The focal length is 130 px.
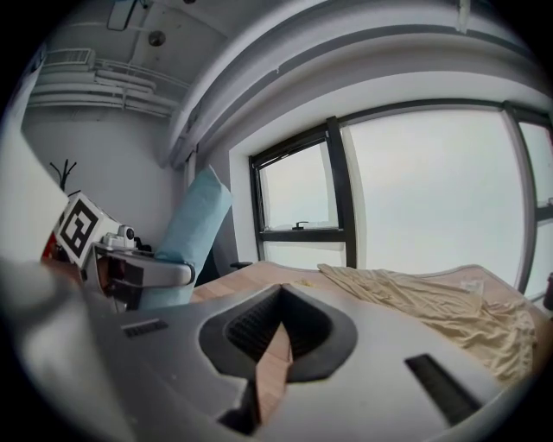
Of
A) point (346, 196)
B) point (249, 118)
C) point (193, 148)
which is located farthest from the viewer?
point (193, 148)

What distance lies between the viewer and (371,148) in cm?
78.5

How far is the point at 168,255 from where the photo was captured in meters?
0.12

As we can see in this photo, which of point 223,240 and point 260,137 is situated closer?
point 260,137

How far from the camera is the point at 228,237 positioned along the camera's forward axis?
1.26m

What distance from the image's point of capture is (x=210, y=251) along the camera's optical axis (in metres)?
1.21

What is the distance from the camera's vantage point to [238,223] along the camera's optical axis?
1.24 m

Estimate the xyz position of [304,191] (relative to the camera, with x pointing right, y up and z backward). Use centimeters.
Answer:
(23.2, 24.8, -115.1)

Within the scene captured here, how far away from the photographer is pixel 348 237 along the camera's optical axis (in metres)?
0.86

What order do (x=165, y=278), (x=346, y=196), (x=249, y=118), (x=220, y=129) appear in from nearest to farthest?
(x=165, y=278) < (x=346, y=196) < (x=249, y=118) < (x=220, y=129)

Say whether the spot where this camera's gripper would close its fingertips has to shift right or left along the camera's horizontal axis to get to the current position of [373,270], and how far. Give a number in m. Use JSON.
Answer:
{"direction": "right", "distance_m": 0.495}

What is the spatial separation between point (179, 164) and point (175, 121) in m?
0.90

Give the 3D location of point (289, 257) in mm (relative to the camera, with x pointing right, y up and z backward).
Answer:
(110, -389, -1267)

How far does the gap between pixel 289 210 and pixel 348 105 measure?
1.01 m

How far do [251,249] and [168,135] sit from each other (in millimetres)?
1520

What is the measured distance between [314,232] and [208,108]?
1371 mm

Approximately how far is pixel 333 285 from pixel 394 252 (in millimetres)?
625

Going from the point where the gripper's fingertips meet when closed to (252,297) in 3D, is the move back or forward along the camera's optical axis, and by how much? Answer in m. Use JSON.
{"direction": "back", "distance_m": 0.024}

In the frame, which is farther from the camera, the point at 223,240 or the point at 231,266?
the point at 223,240

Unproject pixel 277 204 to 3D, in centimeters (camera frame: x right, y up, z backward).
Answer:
(-1.0, 15.1, -134.3)

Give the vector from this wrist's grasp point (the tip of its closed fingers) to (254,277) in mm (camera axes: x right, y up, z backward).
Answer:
(-137, -295, -619)

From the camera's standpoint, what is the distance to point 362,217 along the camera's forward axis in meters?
0.86

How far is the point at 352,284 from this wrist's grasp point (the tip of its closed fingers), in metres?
0.54

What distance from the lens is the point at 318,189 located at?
1075mm

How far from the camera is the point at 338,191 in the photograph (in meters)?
0.88

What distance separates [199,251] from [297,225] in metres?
1.10
